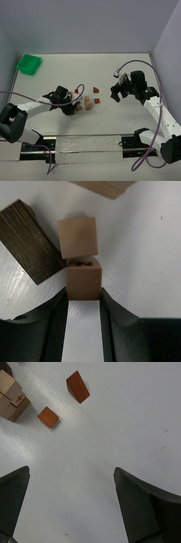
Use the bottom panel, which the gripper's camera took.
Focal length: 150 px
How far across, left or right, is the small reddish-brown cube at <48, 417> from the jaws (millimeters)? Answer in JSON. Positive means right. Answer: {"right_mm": -55}
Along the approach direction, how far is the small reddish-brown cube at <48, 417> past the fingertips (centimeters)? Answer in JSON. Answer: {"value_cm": 16.6}
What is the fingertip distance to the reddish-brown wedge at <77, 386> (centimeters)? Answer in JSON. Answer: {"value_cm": 21.0}
